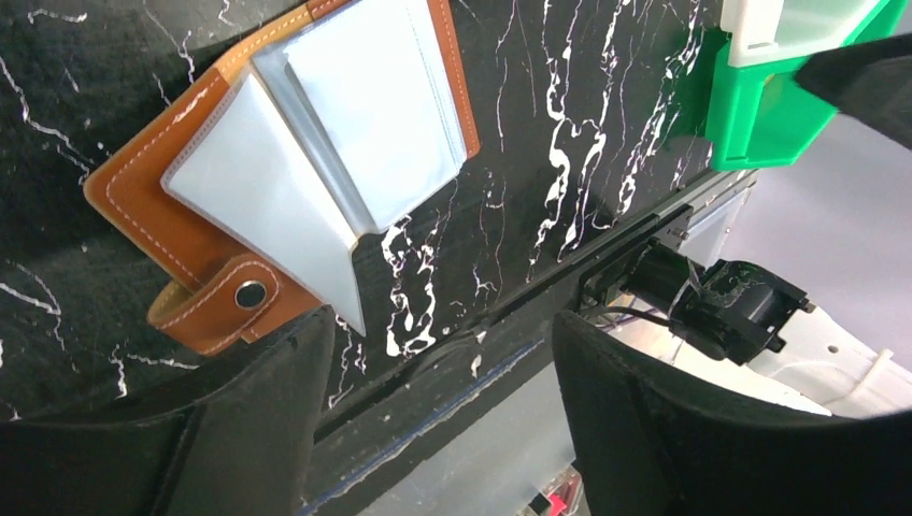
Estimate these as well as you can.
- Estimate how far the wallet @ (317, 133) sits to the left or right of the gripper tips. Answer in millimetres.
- 48mm to the left
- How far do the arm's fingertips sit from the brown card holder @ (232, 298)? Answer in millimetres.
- About 63mm
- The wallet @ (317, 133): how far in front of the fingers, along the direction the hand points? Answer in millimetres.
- About 73mm
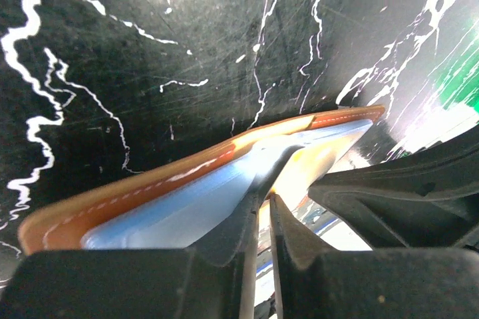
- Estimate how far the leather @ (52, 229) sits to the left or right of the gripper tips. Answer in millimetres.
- 54mm to the left
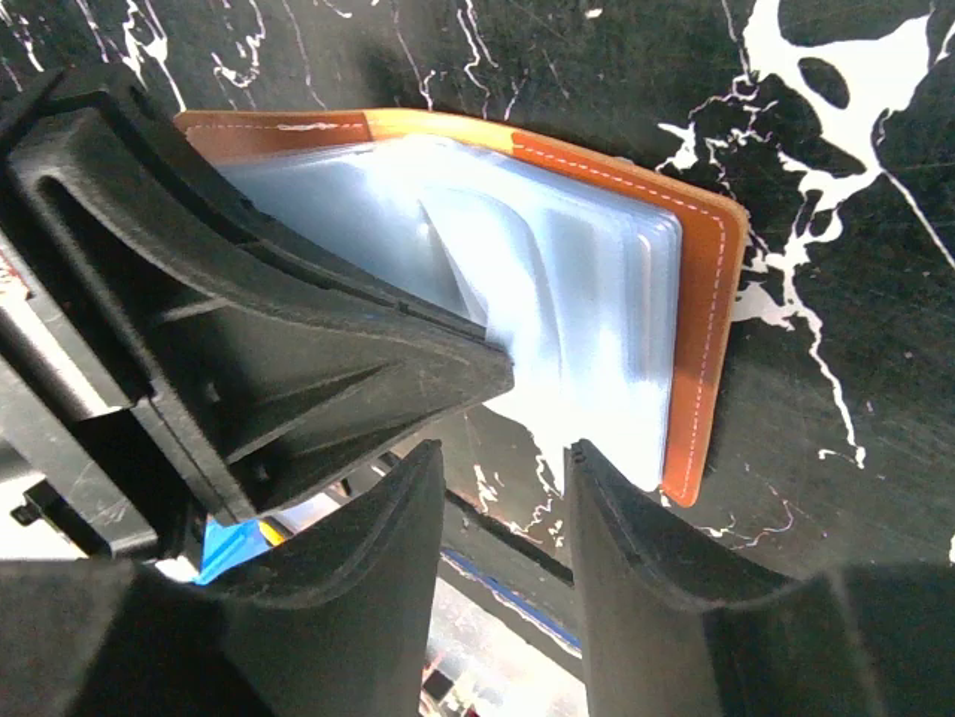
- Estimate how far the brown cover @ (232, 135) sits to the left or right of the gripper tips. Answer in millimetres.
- 71mm to the left
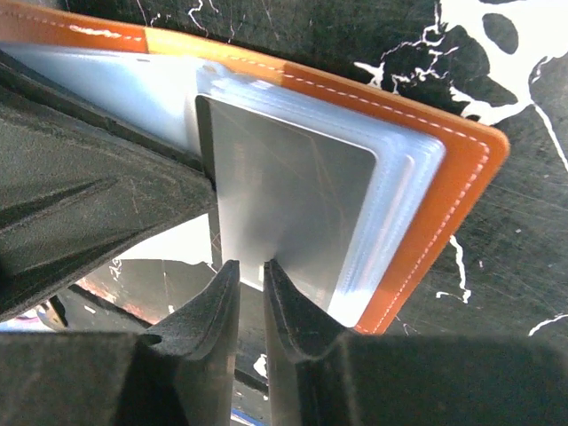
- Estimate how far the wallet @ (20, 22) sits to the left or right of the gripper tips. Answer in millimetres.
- 73mm to the left
